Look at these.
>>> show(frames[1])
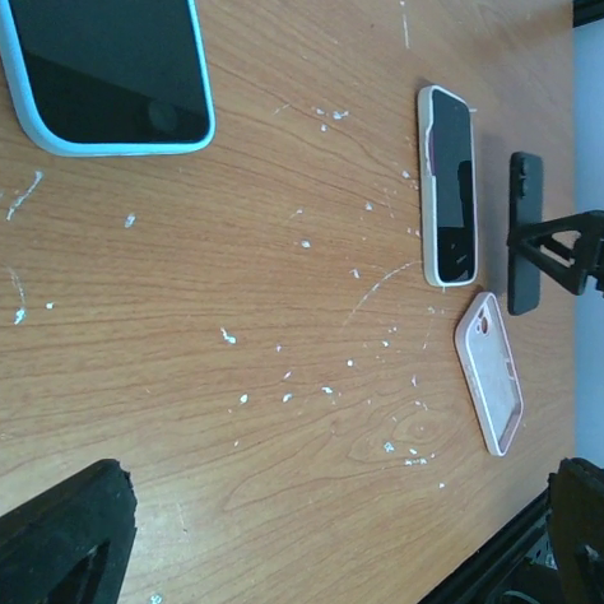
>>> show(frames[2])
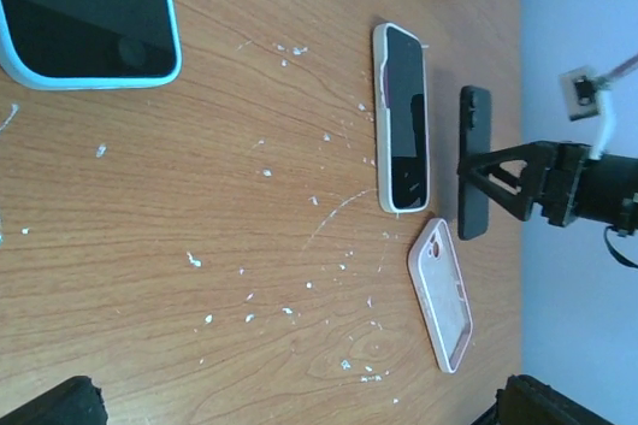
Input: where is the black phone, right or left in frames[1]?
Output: Right
